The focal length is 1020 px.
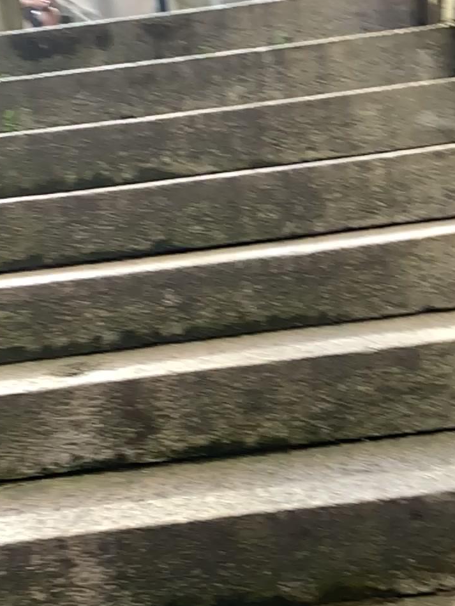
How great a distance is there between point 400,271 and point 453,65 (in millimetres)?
893

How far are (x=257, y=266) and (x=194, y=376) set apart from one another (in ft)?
1.26

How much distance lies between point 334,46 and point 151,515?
185 cm

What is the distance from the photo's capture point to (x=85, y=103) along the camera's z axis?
2894 mm

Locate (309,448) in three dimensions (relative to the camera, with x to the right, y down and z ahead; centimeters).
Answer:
(14, 26, 179)

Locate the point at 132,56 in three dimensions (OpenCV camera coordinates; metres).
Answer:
(-0.29, -0.76, 3.18)

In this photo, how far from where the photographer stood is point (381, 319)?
82.0 inches

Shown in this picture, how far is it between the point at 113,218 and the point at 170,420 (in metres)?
0.72

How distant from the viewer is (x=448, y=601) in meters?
1.49

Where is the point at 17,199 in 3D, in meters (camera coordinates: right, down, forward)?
(-0.51, -0.25, 2.45)

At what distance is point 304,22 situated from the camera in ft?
10.6

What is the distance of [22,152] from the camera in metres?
2.67

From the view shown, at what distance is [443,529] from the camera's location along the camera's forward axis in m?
1.54

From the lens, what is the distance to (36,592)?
1.50 meters

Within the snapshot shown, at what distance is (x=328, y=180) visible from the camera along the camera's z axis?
245 cm

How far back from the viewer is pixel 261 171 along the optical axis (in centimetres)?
246
